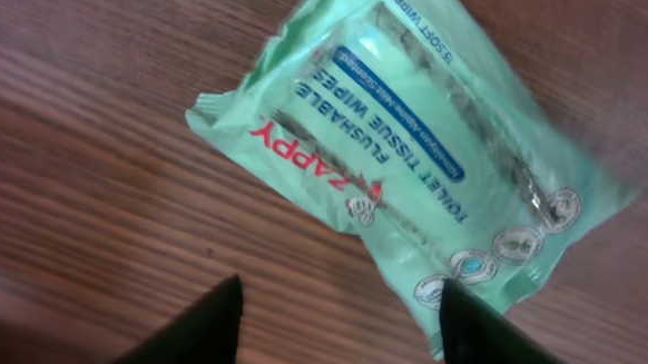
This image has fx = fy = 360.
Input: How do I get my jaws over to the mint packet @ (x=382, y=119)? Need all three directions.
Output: 1.1 centimeters right, then 4.1 centimeters up, then 2.1 centimeters forward
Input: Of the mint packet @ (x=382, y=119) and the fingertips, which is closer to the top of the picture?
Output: the mint packet @ (x=382, y=119)
